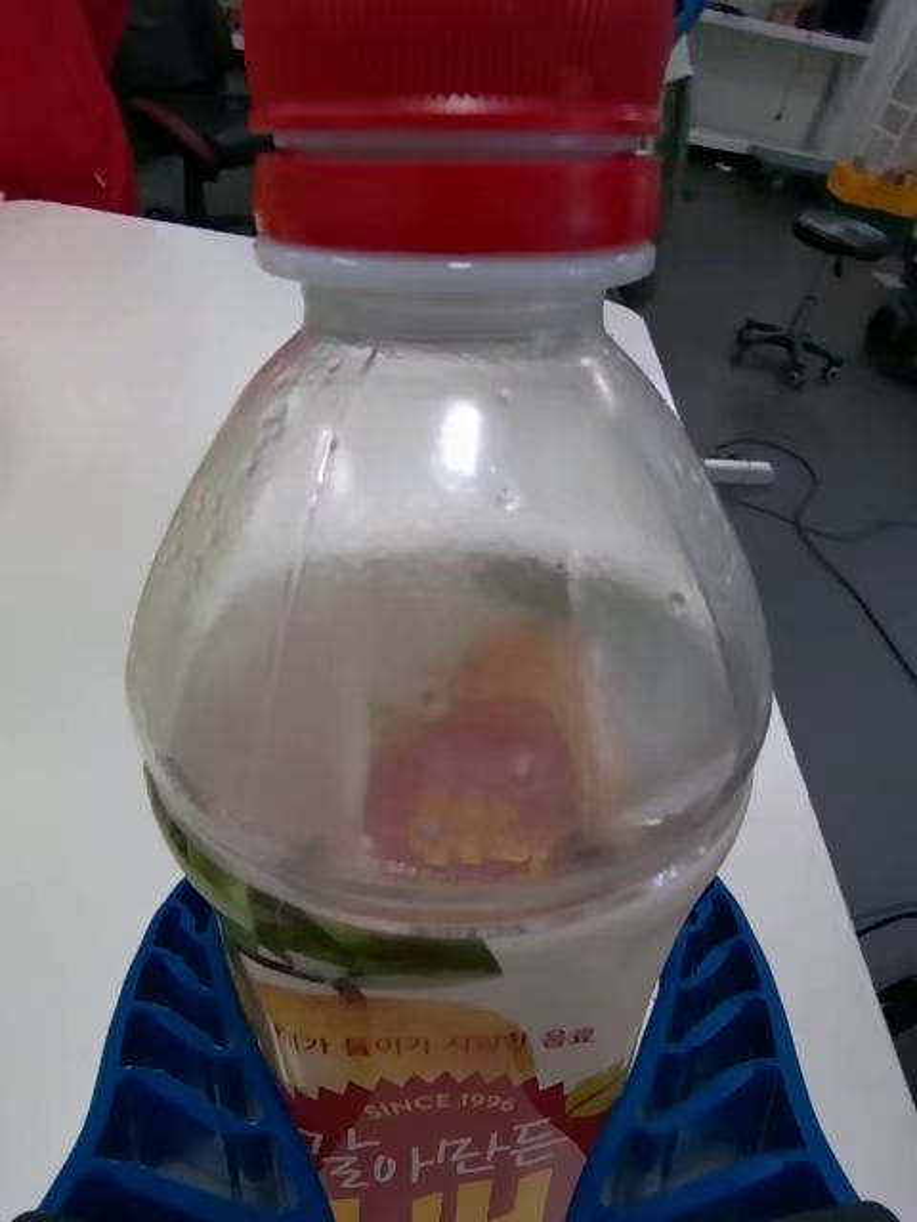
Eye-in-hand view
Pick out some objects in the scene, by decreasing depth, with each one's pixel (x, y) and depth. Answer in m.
- white shelf: [782, 33], 4.384 m
- yellow plastic container: [851, 184], 4.351 m
- black stool: [837, 237], 2.397 m
- black office chair: [174, 62], 2.203 m

